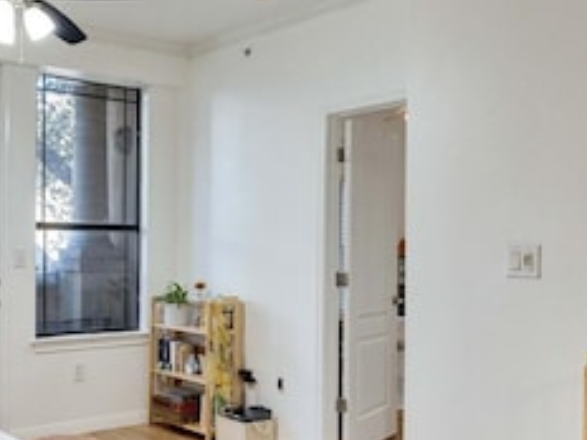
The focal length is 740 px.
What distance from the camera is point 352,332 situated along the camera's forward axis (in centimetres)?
471

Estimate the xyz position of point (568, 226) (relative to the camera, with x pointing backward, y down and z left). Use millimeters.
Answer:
(-2925, 27, -941)

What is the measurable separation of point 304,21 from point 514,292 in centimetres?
234

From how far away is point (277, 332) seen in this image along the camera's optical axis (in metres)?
4.79

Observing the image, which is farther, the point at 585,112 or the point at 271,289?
the point at 271,289

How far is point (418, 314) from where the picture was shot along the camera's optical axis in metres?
3.33

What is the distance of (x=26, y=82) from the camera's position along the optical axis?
4.66 m

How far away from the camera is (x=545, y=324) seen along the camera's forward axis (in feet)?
9.74

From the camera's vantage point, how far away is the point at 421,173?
3345 millimetres

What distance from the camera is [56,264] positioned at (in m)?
4.93

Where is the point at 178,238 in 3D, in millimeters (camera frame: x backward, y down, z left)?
(-5503, 144, 884)

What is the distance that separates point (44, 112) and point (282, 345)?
2235 millimetres

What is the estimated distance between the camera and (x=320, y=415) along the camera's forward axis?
14.9 feet

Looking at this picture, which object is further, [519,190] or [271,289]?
[271,289]

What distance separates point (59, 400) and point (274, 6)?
2.91m

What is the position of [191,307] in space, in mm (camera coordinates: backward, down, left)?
(-5148, 613, 738)

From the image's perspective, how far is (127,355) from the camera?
519 centimetres

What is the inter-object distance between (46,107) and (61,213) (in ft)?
2.44

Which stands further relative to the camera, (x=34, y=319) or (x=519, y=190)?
(x=34, y=319)

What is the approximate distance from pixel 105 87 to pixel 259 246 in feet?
5.33

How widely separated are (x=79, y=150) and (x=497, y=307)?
3136 millimetres
